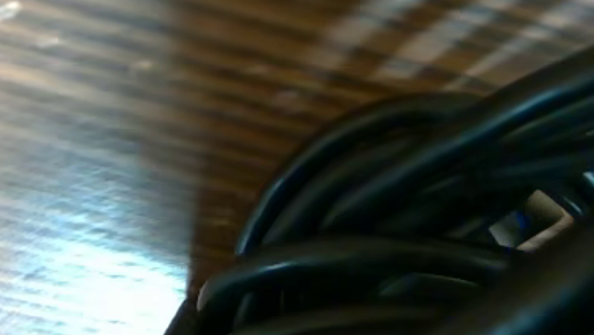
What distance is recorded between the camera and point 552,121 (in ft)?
0.242

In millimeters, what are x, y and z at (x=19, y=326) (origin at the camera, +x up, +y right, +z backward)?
(-31, -53, -95)

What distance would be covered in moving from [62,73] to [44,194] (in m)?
0.022

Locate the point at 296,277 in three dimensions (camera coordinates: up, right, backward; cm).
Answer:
(-1.7, 0.0, -8.1)

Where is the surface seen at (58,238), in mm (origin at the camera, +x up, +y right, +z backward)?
(-12, -42, -87)

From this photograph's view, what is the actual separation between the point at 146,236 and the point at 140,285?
0.011 metres

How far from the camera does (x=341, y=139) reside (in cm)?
7.9

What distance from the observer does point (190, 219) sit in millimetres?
86

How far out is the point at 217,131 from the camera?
79mm

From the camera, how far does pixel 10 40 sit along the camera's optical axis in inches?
2.80

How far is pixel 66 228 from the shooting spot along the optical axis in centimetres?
8.6

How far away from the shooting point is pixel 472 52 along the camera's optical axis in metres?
0.075

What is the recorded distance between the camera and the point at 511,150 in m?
0.076

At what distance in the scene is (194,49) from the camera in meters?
0.073

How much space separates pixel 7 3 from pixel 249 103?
3.7cm

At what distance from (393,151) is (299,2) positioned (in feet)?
0.086

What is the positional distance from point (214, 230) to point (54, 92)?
0.034m
